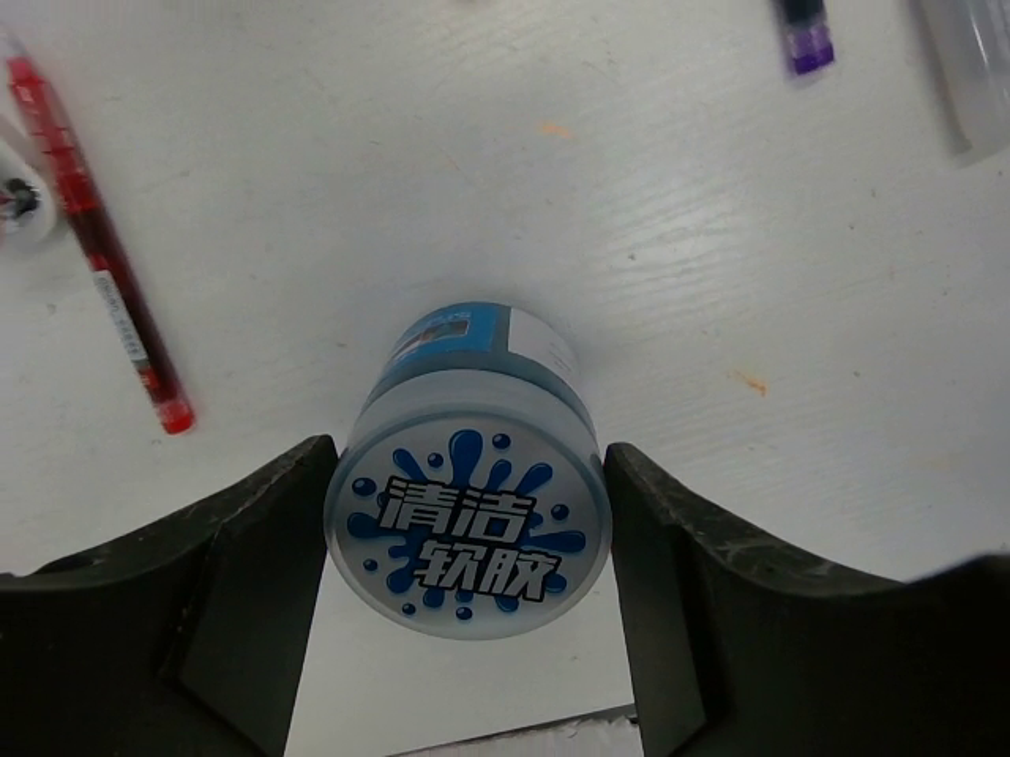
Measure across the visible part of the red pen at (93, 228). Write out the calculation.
True size: about 1.1 cm
Endpoints: (76, 236), (110, 221)
Size in the image = sqrt((110 - 76)^2 + (236 - 221)^2) = 37 px
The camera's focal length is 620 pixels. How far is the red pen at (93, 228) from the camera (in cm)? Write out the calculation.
Distance = focal length * true size / size in the image = 620 * 1.1 / 37 = 18.4 cm
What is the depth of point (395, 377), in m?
0.146
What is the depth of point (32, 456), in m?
0.227
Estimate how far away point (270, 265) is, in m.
0.193
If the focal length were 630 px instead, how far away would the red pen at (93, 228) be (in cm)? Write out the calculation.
Distance = focal length * true size / size in the image = 630 * 1.1 / 37 = 18.7 cm
